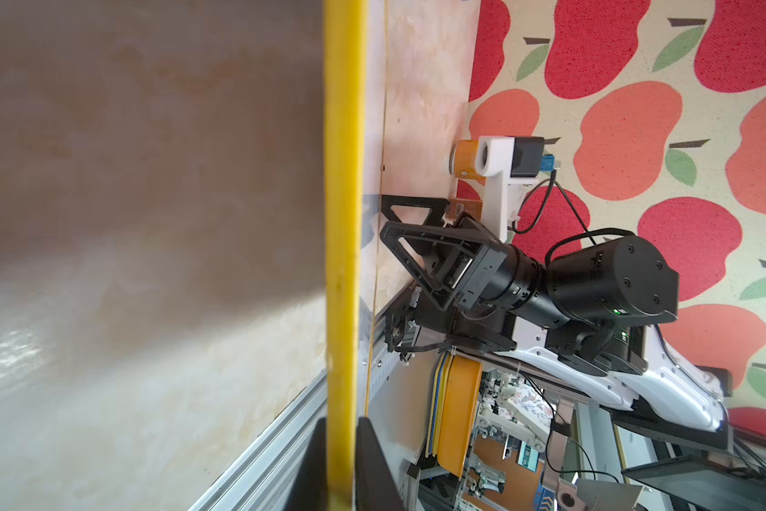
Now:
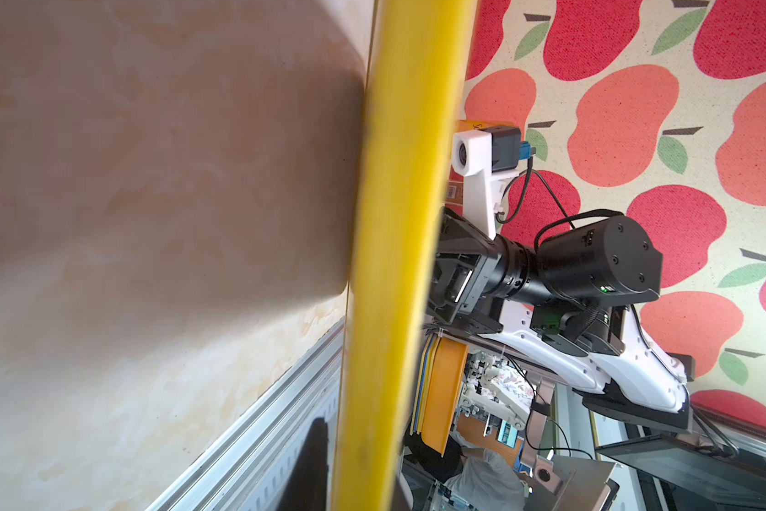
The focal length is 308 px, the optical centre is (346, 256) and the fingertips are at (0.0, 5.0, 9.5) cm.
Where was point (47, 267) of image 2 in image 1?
[88, 296]
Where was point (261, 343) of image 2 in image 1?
[277, 364]
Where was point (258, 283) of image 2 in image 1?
[274, 303]
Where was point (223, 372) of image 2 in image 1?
[242, 393]
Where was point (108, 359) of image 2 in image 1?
[139, 381]
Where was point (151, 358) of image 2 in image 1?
[177, 380]
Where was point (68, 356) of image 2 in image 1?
[104, 378]
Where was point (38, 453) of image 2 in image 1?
[75, 472]
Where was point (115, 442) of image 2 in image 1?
[142, 461]
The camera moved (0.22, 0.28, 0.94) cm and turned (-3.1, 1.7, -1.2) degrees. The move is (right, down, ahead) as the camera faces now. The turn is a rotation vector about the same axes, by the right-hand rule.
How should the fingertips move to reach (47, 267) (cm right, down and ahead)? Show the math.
In image 1: (88, 296)
Lens distortion: small
With the camera's turn undone = (88, 296) rotated by (3.1, -1.7, 1.2) degrees = (73, 274)
Parallax in x = 73 − 47 = 26 px
Pixels from centre = 73 − 346 = -273 px
Depth = (focal length × move right − pixels from centre × move ahead) ÷ parallax = (308 × 0.22 − (-273) × 0.94) ÷ 26 = (67.76 − (-256.62)) ÷ 26 = 324.38 ÷ 26 = 12.5 cm
Right of the camera = (x − centre x) × depth ÷ focal length = (47 − 346) × 12.5 ÷ 308 = -12.1 cm
Down from the camera = (y − centre y) × depth ÷ focal length = (267 − 256) × 12.5 ÷ 308 = 0.4 cm
From the fingertips = (right, down, depth) − fingertips = (-12.1, 0.4, 12.5) − (0.0, 5.0, 9.5) = (-12.1, -4.6, 3.0) cm
If I closed now, would that point be between the fingertips? no
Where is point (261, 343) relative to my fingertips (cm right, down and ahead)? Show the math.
In image 1: (277, 364)
Lens distortion: small
With the camera's turn undone = (277, 364) rotated by (3.1, -1.7, 1.2) degrees = (267, 345)
Parallax in x = 267 − 261 = 6 px, too small to triangulate
Estimated depth ≈ 23.7 cm
Right of the camera ≈ -6.6 cm
Down from the camera ≈ 6.3 cm
From the fingertips = (right, down, depth) − fingertips = (-6.6, 6.3, 23.7) − (0.0, 5.0, 9.5) = (-6.6, 1.3, 14.2) cm
If I closed now, would that point be between the fingertips? no
